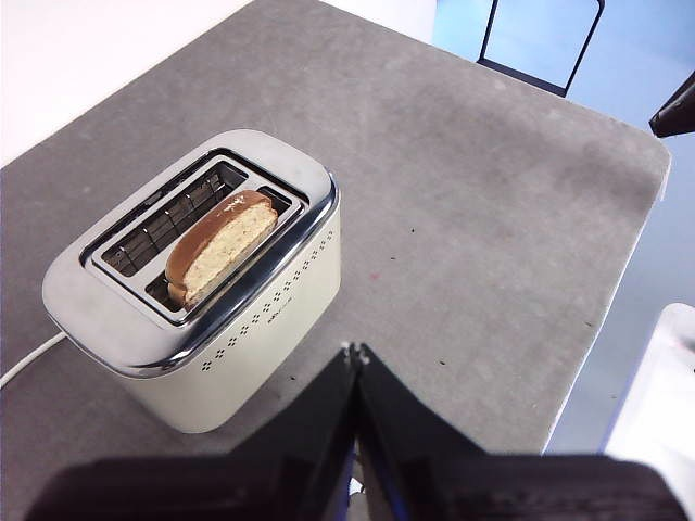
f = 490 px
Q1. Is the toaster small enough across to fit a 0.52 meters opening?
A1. Yep

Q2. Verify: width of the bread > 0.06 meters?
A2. Nope

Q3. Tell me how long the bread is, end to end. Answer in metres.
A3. 0.106 meters

